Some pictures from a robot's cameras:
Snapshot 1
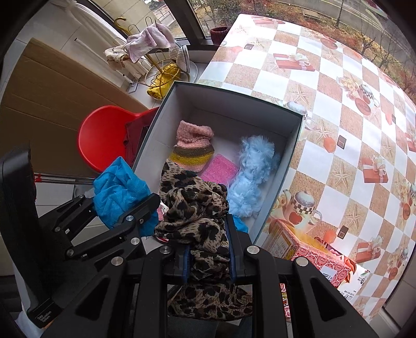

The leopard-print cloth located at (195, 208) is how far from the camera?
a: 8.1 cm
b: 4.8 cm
a
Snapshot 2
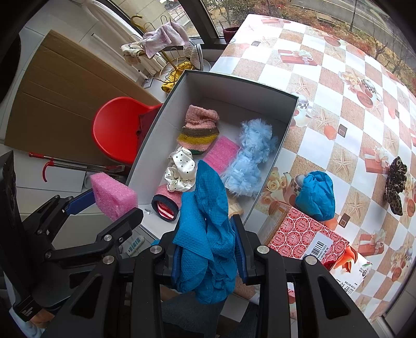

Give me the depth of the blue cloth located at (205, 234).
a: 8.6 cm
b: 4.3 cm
a
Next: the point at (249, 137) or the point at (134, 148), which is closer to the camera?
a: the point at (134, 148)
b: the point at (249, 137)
b
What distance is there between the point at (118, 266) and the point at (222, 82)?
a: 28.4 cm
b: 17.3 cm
a
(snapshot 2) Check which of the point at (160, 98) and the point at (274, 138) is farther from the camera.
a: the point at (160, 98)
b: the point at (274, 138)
a
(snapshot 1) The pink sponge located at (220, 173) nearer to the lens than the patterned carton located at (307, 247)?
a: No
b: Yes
a
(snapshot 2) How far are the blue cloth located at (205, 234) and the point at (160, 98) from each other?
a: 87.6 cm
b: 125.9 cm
b
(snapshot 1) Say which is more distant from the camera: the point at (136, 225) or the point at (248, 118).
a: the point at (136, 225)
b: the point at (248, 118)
b
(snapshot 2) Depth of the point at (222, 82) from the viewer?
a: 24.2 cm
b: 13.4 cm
a
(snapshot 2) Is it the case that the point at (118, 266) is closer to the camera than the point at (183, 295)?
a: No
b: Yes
b
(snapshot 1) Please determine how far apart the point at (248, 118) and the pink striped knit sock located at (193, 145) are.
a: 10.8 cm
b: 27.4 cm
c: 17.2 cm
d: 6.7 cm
a
